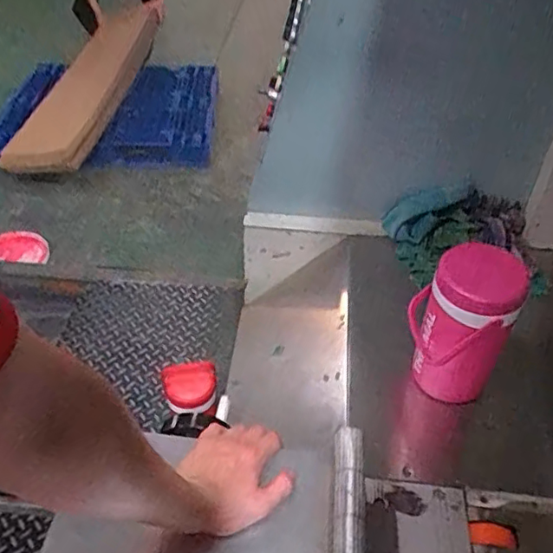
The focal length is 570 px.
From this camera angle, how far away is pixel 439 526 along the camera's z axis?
764 millimetres

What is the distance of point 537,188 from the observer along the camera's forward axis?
1.12 meters

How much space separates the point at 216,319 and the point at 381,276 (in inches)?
33.91

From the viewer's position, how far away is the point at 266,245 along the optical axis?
1296 mm

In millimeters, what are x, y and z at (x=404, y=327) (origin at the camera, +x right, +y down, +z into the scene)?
(239, 95, 1071)

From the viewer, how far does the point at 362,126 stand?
1.24m

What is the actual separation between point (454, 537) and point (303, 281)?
2.118 feet

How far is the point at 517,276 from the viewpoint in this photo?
0.80m

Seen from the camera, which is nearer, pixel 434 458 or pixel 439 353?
pixel 439 353

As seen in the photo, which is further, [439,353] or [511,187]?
[511,187]

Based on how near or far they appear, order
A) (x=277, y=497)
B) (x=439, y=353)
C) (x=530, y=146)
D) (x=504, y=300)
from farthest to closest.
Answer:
(x=530, y=146) > (x=439, y=353) > (x=504, y=300) > (x=277, y=497)

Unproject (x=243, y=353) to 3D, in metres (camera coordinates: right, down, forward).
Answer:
(-0.074, 0.174, 1.301)

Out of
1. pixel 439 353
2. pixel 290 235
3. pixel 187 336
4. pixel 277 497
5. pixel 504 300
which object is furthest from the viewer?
pixel 187 336

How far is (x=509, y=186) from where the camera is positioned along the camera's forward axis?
1.10 metres

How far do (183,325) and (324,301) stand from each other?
835 millimetres

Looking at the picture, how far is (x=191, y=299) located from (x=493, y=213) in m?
1.16

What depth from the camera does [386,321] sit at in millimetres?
1094

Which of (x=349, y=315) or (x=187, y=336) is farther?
(x=187, y=336)

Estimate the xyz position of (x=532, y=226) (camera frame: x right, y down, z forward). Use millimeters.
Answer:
(530, -103, 1185)

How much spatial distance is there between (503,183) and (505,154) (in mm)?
106

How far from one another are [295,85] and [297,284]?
47.4 centimetres

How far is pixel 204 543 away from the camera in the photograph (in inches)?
23.81

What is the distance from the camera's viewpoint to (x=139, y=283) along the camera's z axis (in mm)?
2125
